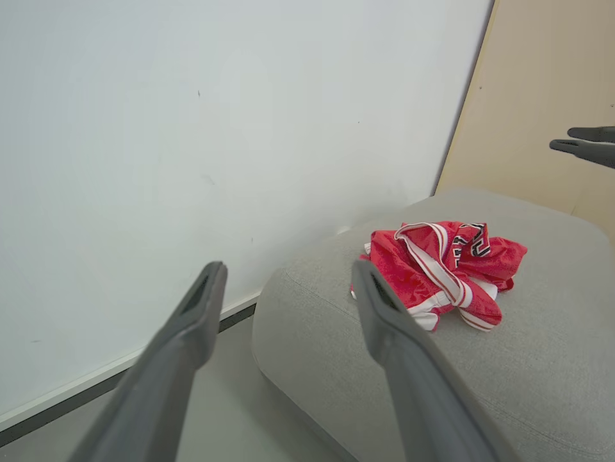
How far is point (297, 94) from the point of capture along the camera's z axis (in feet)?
2.33

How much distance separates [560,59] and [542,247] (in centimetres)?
84.1

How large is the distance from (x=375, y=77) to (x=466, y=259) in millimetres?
609

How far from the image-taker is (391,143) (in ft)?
3.52

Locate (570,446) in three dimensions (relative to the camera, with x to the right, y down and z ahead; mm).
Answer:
(296, 242, 342)

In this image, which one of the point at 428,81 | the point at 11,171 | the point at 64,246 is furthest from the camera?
the point at 428,81

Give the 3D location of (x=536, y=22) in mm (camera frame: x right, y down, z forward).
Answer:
(780, -712, 1106)

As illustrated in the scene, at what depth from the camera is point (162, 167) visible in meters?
0.54

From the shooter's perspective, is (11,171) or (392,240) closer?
(11,171)

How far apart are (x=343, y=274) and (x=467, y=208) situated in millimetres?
519

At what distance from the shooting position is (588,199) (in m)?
1.17

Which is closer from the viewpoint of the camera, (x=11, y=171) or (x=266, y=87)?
(x=11, y=171)

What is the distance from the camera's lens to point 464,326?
0.47 m

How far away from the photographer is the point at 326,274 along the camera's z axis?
593 mm

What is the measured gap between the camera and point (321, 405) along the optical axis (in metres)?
0.54

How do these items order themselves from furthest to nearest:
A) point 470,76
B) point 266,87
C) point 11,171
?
point 470,76 → point 266,87 → point 11,171

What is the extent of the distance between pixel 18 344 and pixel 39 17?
490 millimetres

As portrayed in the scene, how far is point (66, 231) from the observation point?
1.509ft

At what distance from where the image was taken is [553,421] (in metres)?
0.36

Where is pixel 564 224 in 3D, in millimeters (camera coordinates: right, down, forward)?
(696, -16, 880)

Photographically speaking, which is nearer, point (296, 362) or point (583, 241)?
point (296, 362)

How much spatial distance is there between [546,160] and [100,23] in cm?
147.6

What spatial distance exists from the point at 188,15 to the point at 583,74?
1.31 m
